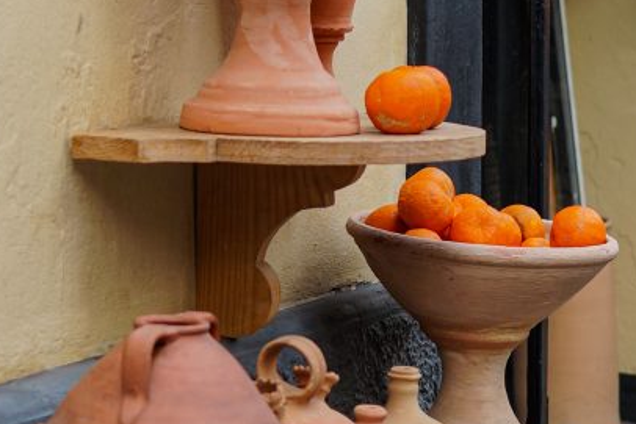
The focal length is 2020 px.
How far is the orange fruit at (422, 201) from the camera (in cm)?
313.3
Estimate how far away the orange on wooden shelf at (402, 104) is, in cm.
287.3
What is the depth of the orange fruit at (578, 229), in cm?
317.2
